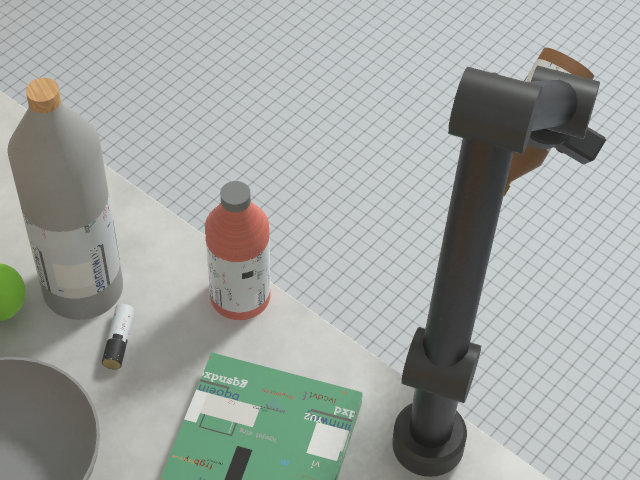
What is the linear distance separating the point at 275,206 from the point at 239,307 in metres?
1.24

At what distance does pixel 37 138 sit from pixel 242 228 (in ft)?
0.74

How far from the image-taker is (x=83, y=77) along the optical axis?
9.482 feet

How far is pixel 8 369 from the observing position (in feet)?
4.52

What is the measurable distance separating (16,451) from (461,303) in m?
0.49

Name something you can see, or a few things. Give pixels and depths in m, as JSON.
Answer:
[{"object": "battery", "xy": [118, 336], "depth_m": 1.441}]

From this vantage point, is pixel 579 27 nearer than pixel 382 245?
No

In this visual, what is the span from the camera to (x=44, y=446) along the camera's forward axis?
1.38m

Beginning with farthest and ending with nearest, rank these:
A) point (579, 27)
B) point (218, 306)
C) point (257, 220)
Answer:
point (579, 27) > point (218, 306) > point (257, 220)

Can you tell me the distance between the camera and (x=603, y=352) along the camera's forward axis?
249.9cm

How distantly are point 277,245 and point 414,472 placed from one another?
1295 mm

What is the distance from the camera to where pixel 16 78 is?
9.465ft

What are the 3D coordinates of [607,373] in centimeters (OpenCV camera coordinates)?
(51.6, 24.0, 247.2)

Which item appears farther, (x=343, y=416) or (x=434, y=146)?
(x=434, y=146)

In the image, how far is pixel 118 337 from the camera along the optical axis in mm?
1441

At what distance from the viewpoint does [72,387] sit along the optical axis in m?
1.36

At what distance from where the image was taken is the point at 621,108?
2864 mm

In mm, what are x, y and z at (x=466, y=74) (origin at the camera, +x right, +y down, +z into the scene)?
(113, -128, 1065)
